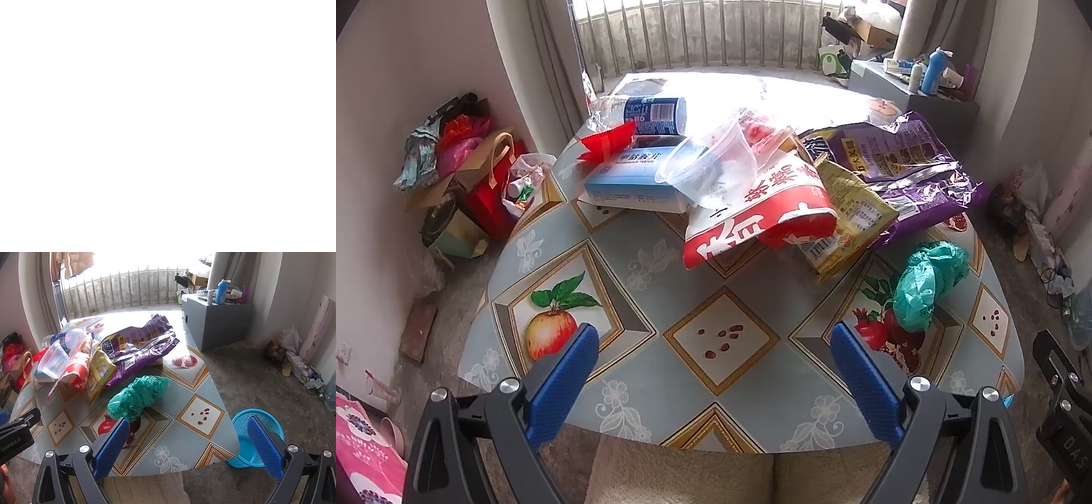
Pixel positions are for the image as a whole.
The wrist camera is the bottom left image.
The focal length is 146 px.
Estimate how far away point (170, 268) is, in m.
1.724
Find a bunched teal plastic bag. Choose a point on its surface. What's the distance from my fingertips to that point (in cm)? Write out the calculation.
Where the fingertips would meet: pixel (188, 418), depth ≈ 12.9 cm
Bunched teal plastic bag: pixel (138, 397), depth ≈ 22.5 cm
Forward = object depth − fingertip depth = 22.5 − 12.9 = 9.6 cm
Right of the fingertips ≈ -7.8 cm
Down from the fingertips ≈ -0.6 cm
Straight-line distance = √(forward² + right² + down²) = √(9.6² + (-7.8)² + (-0.6)²) = 12.4 cm
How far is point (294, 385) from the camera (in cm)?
98.3
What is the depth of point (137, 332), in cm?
33.3
